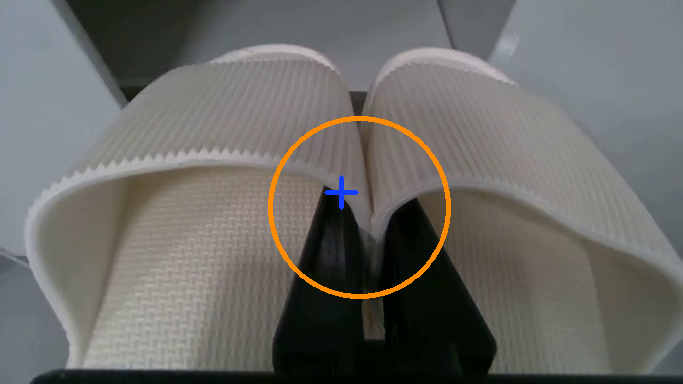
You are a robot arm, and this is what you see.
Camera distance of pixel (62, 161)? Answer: About 27.2 cm
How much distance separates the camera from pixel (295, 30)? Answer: About 43.3 cm
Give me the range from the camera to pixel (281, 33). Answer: About 43.0 cm
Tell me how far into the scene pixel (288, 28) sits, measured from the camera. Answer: About 43.4 cm
